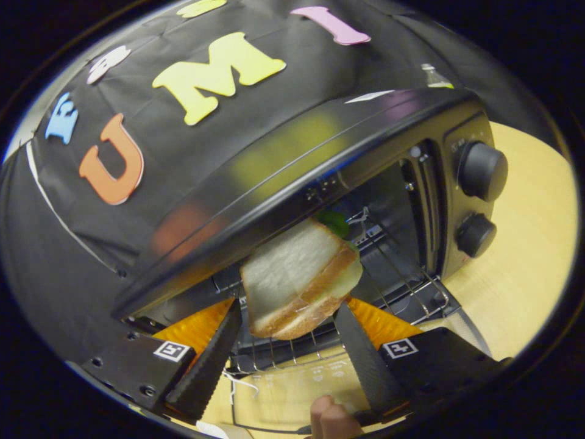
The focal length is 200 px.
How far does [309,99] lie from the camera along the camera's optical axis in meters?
0.435

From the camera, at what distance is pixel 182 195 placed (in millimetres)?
510

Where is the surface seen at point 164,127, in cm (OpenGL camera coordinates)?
(-35.4, 30.4, -41.7)

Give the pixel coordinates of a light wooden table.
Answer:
[527,244]

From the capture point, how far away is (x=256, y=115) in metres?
0.446

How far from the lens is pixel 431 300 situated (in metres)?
0.149

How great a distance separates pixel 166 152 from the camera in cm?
44.9

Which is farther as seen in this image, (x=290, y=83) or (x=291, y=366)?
(x=290, y=83)

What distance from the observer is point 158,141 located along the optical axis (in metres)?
0.430

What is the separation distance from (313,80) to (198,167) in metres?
0.417

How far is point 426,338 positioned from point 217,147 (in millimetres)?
562

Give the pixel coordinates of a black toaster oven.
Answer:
[320, 158]

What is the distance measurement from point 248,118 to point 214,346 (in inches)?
20.94

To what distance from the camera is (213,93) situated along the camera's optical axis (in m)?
0.400

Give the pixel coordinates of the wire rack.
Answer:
(405, 274)

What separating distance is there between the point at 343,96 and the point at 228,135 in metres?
0.336

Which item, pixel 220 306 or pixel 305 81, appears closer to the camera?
pixel 220 306

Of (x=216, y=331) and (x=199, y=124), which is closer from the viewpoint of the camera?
(x=216, y=331)

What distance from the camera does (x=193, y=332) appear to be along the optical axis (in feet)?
0.281

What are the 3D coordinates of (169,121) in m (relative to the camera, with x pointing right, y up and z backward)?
(-0.338, 0.321, -0.412)
